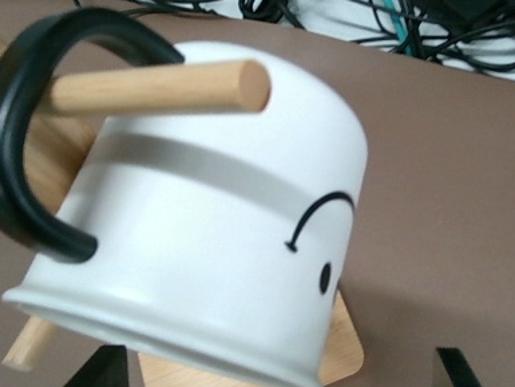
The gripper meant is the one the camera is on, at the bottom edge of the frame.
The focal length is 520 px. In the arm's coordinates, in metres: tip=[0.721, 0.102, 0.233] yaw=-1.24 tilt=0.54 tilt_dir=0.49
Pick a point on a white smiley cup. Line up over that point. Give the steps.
White smiley cup: pixel (218, 214)
Where the gripper would land: (280, 376)
Error right in the picture ≈ -0.006 m
Error up in the picture ≈ 0.032 m
Picture right, in the arm's axes = (cos(yaw), sin(yaw)) = (cos(-1.24), sin(-1.24)) = (0.325, -0.946)
Picture up, in the arm's axes = (-sin(yaw), cos(yaw)) = (0.946, 0.325)
Move = error right × picture right + error up × picture up = -0.006 × (0.325, -0.946) + 0.032 × (0.946, 0.325) = (0.028, 0.016) m
New position = tip + move = (0.721, 0.102) + (0.028, 0.016) = (0.749, 0.118) m
Distance to move = √(0.028² + 0.016²) = 0.032 m
Lined up before moving (within 0.02 m)? 0.032 ≥ 0.02, so no
